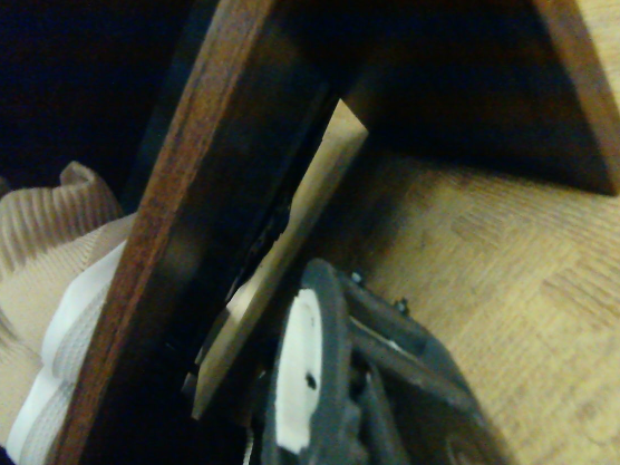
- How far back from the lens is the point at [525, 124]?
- 125 mm
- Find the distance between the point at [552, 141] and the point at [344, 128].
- 314 mm
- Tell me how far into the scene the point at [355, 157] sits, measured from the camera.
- 341 mm
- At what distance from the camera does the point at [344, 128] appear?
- 417 mm
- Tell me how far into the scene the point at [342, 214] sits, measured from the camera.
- 300 mm
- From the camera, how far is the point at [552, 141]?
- 123 mm
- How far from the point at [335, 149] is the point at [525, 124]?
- 290 mm
